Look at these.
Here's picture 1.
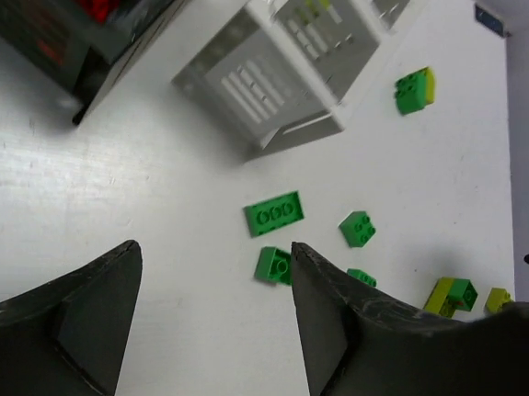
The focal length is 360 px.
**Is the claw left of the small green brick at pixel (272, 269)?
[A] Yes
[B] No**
[A] Yes

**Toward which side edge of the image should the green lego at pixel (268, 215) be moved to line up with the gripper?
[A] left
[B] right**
[A] left

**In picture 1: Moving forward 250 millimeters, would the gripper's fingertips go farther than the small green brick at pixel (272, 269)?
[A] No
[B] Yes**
[B] Yes

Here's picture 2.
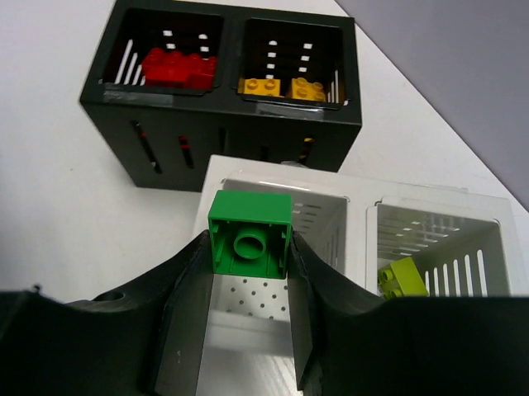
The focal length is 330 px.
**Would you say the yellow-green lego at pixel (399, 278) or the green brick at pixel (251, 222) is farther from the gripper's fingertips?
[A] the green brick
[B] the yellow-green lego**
[B] the yellow-green lego

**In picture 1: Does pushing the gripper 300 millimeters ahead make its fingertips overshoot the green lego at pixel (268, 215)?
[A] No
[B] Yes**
[B] Yes

